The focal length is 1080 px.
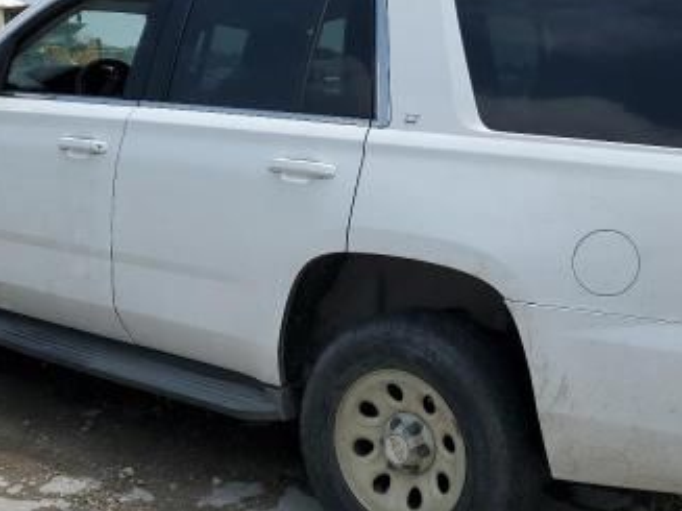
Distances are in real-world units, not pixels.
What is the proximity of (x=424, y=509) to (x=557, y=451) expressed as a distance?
499mm

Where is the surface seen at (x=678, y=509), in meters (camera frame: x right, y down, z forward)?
(1.25, 0.94, 4.02)

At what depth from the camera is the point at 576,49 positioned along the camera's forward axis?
10.4 feet

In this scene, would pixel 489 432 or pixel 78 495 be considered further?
pixel 78 495

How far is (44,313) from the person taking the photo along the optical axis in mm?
4500

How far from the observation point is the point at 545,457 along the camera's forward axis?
3.34m

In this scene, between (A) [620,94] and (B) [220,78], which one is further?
(B) [220,78]

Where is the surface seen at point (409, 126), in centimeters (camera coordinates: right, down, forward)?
(22, -41, 337)

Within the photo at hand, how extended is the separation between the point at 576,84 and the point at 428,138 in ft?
1.57

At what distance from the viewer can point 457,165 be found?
127 inches

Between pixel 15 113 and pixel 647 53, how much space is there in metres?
2.63

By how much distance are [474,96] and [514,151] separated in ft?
0.83

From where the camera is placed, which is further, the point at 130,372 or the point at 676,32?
the point at 130,372

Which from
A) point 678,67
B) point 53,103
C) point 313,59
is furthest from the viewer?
point 53,103

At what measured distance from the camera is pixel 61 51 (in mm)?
4534

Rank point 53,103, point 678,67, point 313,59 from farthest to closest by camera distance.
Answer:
point 53,103, point 313,59, point 678,67

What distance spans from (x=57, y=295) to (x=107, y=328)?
0.88 ft

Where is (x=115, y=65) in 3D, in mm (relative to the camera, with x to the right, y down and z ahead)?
(-899, -759, 4295)

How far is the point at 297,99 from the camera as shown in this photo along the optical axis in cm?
369

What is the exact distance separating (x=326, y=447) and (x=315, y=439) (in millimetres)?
45

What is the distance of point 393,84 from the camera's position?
3.44 meters

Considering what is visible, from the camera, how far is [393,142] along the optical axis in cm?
337

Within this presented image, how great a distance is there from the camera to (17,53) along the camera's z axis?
4615 millimetres
